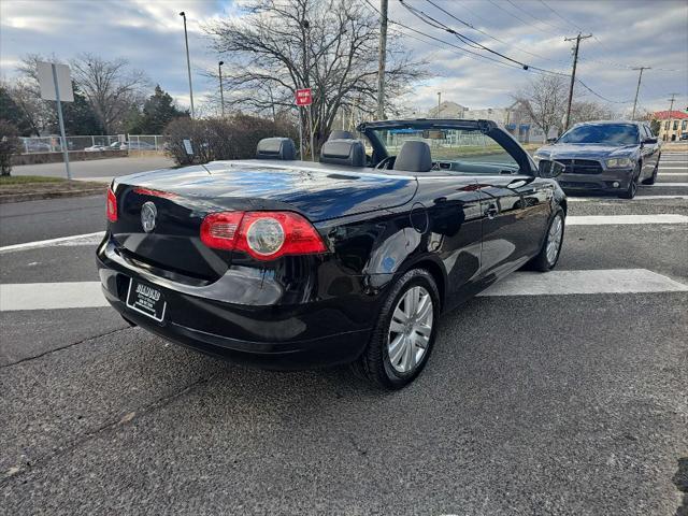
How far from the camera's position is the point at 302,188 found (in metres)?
2.26

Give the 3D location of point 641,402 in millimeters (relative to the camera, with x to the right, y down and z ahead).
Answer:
(1633, 794, 2561)

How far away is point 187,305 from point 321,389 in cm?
95

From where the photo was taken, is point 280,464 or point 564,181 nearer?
point 280,464

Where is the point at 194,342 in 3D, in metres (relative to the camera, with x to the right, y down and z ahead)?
(-0.71, 0.40, 2.20)

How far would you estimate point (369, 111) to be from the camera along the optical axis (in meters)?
23.7

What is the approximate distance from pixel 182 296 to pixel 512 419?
1.76 m

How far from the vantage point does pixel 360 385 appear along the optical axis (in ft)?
8.91

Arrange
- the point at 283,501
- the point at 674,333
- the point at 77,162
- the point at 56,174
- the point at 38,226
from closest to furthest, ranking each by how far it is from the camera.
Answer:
the point at 283,501 → the point at 674,333 → the point at 38,226 → the point at 56,174 → the point at 77,162

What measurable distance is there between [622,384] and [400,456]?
1.53 metres

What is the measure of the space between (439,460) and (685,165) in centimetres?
2381

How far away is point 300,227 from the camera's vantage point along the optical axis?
2.04 metres

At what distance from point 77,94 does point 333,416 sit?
6903 centimetres

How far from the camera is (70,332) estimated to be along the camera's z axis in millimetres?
3404

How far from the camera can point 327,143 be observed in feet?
10.7

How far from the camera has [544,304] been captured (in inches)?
159

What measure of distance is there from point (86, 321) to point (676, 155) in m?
36.4

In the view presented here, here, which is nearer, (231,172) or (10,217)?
(231,172)

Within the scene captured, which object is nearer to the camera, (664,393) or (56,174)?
(664,393)

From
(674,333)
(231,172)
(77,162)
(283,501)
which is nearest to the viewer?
(283,501)

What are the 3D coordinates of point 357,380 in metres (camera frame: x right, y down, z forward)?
(0.08, 0.72, 2.77)

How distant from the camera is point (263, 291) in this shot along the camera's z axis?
6.57 feet

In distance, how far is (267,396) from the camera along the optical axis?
2598 millimetres
